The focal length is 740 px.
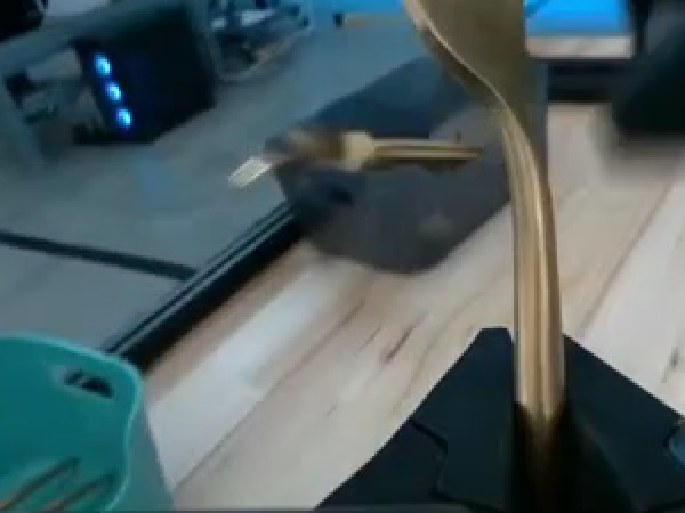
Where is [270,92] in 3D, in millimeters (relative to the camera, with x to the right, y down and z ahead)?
(-330, -784, 3591)

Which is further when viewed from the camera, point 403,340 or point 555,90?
point 555,90

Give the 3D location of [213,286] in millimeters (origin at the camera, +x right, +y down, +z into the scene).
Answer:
(-85, 20, 524)

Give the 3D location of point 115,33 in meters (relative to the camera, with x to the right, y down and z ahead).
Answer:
(-0.935, -0.939, 3.235)

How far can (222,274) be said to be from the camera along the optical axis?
1.737 ft

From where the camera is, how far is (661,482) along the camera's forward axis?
60 millimetres

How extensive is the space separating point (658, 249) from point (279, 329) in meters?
0.247

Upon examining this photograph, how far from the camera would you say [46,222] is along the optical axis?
2.893 m

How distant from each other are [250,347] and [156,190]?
2525mm

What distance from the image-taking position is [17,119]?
3.249 m

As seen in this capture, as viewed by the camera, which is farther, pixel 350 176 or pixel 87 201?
pixel 87 201

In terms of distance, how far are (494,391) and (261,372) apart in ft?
1.241

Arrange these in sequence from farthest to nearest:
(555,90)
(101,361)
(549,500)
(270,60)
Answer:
(270,60), (555,90), (101,361), (549,500)

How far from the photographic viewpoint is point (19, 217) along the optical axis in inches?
118.24

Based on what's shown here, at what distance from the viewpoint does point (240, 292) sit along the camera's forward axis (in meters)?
0.534

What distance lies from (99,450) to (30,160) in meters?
3.238

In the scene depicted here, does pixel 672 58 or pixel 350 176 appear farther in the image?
pixel 350 176

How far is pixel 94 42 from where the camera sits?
126.70 inches

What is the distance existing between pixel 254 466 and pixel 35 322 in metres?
2.067

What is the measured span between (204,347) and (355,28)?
4.013 meters

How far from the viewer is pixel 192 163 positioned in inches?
120.75

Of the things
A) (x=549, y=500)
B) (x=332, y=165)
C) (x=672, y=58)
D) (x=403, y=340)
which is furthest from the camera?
(x=332, y=165)

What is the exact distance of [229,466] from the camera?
39.2 cm
